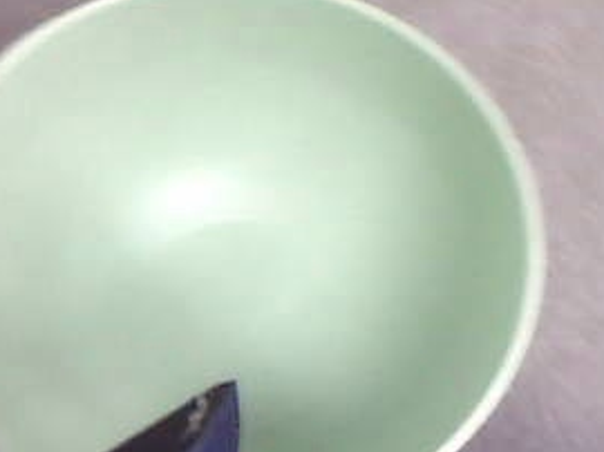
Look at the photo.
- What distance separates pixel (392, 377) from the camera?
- 0.320 m
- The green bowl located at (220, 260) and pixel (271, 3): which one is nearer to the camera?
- pixel (271, 3)
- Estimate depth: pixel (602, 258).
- 0.396 m
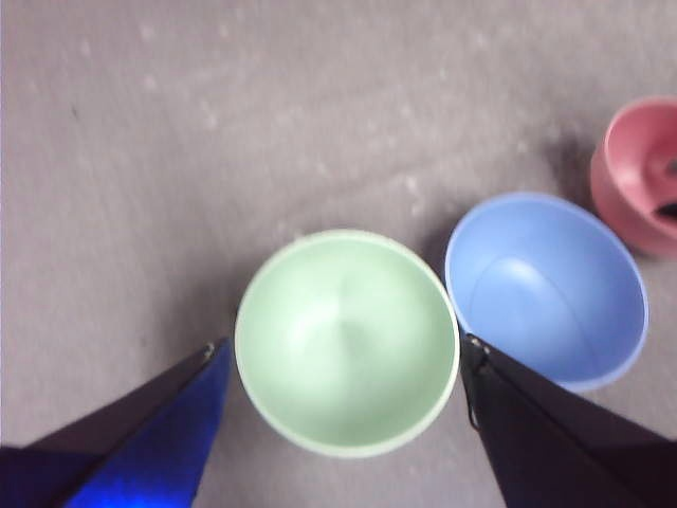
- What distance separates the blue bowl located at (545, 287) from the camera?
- 0.416 m
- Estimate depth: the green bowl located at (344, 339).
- 0.393 m
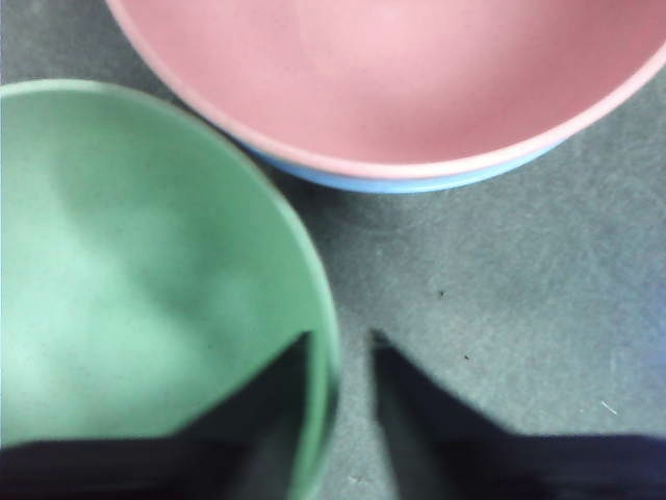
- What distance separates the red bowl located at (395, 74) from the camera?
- 0.186 m
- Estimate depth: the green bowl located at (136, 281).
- 0.197 m
